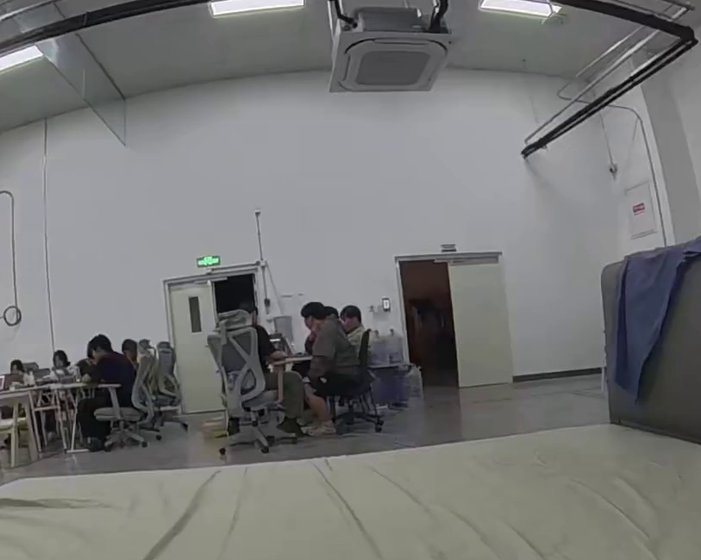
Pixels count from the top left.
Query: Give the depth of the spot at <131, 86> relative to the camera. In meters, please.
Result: 7.189
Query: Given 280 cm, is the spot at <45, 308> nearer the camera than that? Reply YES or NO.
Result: NO.
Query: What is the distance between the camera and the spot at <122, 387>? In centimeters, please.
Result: 444.8
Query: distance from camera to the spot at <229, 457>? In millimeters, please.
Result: 3722
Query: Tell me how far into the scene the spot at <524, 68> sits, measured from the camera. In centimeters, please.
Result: 798.2
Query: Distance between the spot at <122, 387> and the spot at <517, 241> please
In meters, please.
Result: 6.216
